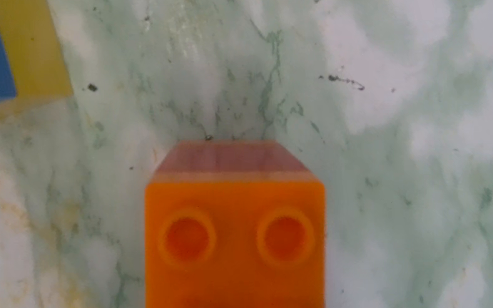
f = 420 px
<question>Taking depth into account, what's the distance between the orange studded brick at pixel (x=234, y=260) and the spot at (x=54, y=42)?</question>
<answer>roughly 8.5cm</answer>
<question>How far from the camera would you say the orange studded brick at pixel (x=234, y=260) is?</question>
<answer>roughly 7.3cm</answer>
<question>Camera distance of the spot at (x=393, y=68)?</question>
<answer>roughly 13.6cm</answer>
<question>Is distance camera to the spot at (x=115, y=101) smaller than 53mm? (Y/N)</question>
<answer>N</answer>
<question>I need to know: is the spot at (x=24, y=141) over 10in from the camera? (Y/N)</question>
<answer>N</answer>
